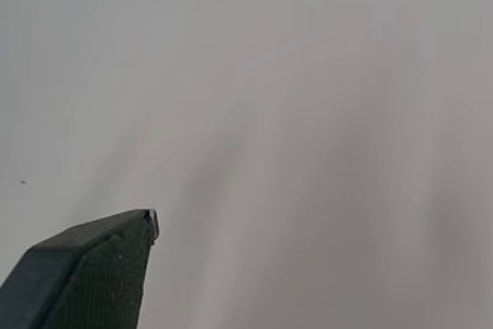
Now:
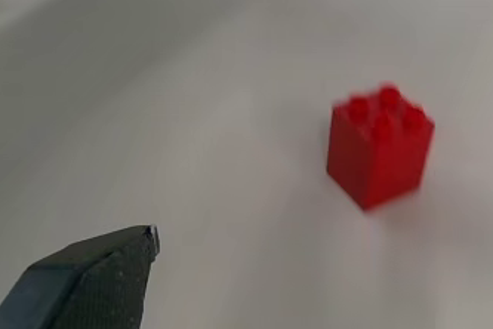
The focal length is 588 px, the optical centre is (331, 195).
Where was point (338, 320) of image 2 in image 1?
[404, 218]
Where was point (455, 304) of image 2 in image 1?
out of view
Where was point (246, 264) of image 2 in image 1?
[310, 152]
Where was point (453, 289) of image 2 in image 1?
out of view
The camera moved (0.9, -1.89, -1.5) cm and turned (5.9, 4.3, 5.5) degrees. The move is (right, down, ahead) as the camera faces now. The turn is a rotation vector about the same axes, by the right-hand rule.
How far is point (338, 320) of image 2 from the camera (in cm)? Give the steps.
Match in image 1: (404, 218)
Lens distortion: small
Without the rotation = (404, 218) rotated by (-5.9, -4.3, -5.5) degrees = (365, 274)
Disparity in y = 274 - 320 = -46 px
Pixels from centre = 274 - 195 = 79 px
Depth = (focal length × move down - pixels from centre × move ahead) / disparity = (588 × (-1.89) - 79 × (-1.5)) / (-46) = (-1111.32 - (-118.5)) / (-46) = -992.82 / (-46) = 21.6 cm
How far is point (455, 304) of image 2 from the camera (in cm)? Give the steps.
Match in image 1: out of view, so can't triangulate
Depth by eye ≈ 22.0 cm
